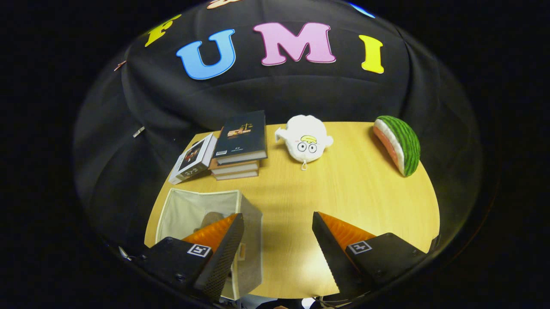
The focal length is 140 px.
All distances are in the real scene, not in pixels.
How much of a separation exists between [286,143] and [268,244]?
362 mm

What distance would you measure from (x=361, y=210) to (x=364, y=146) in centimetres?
31.0

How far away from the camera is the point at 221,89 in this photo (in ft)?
1.921

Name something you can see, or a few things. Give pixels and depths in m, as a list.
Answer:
- table (343, 189): 0.382 m

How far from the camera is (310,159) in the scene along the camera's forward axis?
446 mm

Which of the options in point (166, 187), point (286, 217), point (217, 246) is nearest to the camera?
point (217, 246)

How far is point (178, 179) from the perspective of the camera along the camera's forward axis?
46.6 centimetres

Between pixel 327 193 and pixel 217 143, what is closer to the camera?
pixel 327 193

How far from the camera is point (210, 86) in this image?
56.3 centimetres

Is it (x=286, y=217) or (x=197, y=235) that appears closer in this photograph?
(x=197, y=235)

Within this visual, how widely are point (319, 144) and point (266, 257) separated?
40.8 centimetres

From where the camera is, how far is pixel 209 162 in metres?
0.424

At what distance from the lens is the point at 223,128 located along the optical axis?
0.518 meters

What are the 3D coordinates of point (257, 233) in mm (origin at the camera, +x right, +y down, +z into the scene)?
(-52, 203, 295)

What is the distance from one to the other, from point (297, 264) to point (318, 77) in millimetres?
816

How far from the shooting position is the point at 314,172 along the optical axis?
0.448 meters

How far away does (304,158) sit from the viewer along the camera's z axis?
17.49 inches

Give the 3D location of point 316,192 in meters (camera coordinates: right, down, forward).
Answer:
(0.109, 0.110, 0.392)
